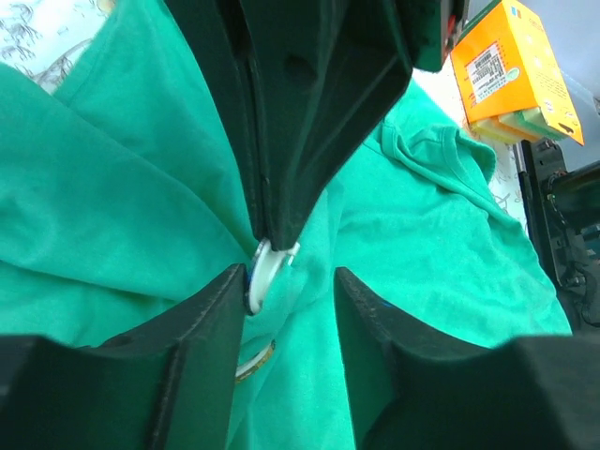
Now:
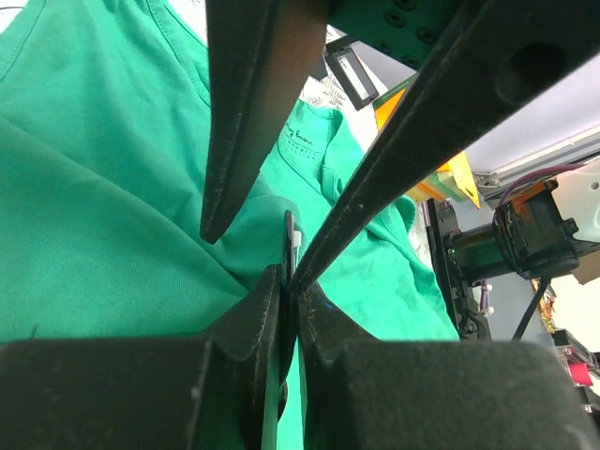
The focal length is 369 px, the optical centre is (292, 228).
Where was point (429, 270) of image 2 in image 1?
[516, 220]
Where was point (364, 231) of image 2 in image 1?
[430, 185]
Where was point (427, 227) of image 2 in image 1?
[521, 172]
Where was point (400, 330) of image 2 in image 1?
[473, 285]
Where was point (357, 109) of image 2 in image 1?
hidden
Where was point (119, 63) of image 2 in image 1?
[175, 56]
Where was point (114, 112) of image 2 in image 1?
[172, 101]
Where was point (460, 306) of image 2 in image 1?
[564, 257]
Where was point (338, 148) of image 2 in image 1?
[402, 104]
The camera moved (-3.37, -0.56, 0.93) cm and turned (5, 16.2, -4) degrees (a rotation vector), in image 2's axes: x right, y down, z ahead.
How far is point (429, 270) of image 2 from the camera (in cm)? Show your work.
Same point in image 1: (516, 220)
Lens distortion: small
Corrected for the turn = (516, 220) rotated by (-5, -16.2, 4) degrees = (391, 262)
Disparity in x = 391 - 429 = -38 px
Pixels from centre = 391 - 292 = 99 px
Depth = (focal length * move right - pixels from centre * move ahead) / disparity = (369 * (-3.37) - 99 * 0.93) / (-38) = (-1243.53 - 92.07) / (-38) = -1335.6 / (-38) = 35.1 cm
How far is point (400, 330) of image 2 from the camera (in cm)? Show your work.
Same point in image 1: (473, 285)
Lens distortion: small
Corrected for the turn = (473, 285) rotated by (-5, -16.2, 4) degrees = (354, 320)
Disparity in x = 354 - 400 = -46 px
Pixels from centre = 354 - 292 = 62 px
Depth = (focal length * move right - pixels from centre * move ahead) / disparity = (369 * (-3.37) - 62 * 0.93) / (-46) = (-1243.53 - 57.66) / (-46) = -1301.19 / (-46) = 28.3 cm
